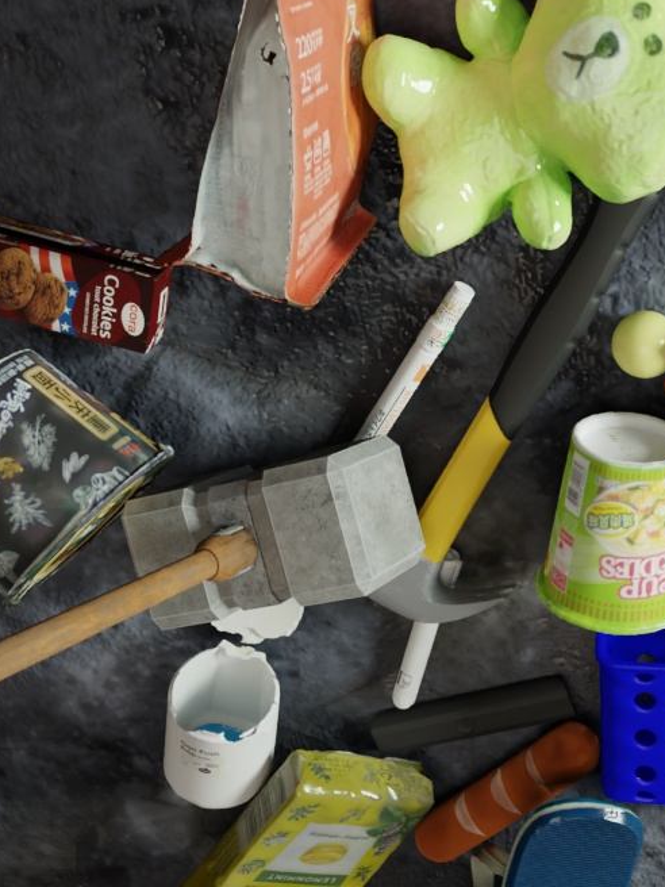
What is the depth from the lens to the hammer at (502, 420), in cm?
75.9
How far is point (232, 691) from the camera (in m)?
0.815
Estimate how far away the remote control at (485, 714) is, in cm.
87.8
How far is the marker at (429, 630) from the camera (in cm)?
85.0
